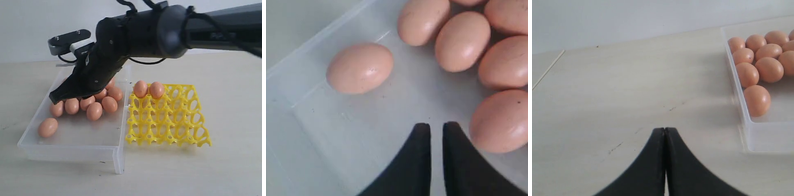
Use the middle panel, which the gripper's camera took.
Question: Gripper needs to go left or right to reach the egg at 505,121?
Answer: Right

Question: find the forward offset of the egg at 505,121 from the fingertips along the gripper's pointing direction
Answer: 7.2 centimetres

